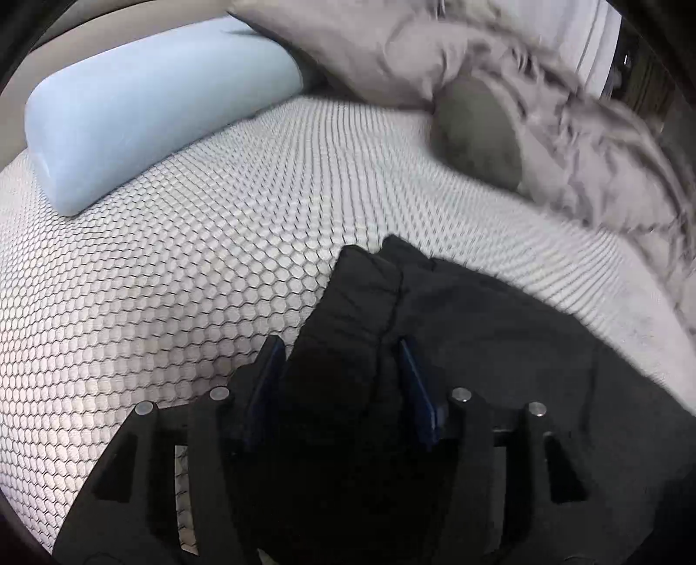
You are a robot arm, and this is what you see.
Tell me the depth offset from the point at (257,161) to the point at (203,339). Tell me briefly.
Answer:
Something like -0.114m.
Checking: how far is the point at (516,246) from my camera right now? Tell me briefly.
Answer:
Estimated at 0.224m.
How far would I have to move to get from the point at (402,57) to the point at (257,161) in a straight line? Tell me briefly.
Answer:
About 0.278m.
